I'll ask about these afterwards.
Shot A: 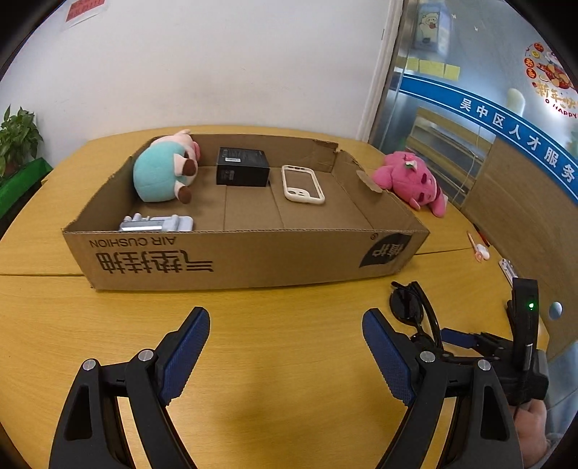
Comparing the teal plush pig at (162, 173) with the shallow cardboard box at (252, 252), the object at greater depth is the teal plush pig.
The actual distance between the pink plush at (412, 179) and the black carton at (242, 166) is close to 40.6 centimetres.
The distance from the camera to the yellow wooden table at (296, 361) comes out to 19.7 centimetres.
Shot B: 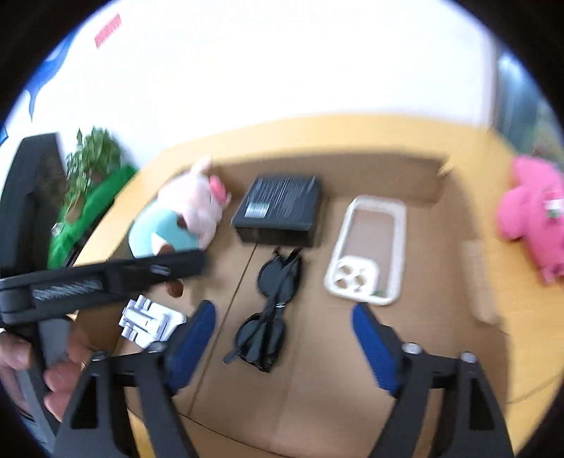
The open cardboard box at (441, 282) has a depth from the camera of 19.4 centimetres.
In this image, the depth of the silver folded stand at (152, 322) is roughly 20.6 centimetres.
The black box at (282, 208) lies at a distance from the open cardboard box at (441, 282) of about 21.0 centimetres.
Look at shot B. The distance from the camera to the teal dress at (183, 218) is 25.1 centimetres.
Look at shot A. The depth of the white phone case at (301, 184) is 45.0 centimetres.
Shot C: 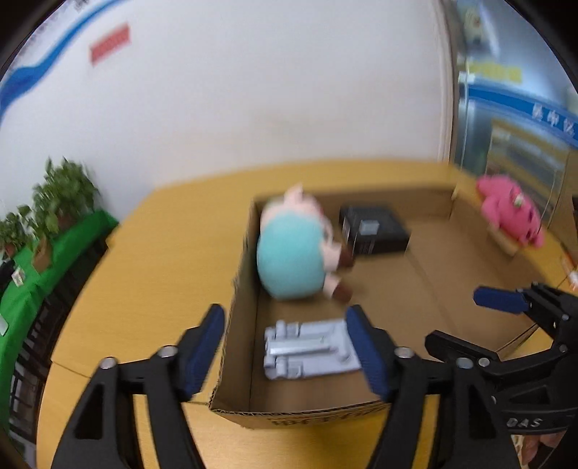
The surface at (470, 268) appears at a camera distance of 29.5 centimetres.
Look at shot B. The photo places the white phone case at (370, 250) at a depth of 24.3 centimetres.
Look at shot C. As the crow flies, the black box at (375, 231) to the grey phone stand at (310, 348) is 21.3 centimetres.
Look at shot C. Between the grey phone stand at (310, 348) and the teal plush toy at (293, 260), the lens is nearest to the grey phone stand.
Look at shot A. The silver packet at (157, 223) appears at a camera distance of 25.6 centimetres.
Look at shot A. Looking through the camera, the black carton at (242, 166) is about 38.3 centimetres away.
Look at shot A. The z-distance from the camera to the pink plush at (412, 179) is 47.1 centimetres.
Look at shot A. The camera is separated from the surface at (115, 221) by 25.2 centimetres.
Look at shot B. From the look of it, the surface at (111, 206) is 90.8 centimetres from the camera.
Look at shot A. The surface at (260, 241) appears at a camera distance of 20.2 centimetres.
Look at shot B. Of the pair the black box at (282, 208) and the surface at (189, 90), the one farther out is the surface at (189, 90).
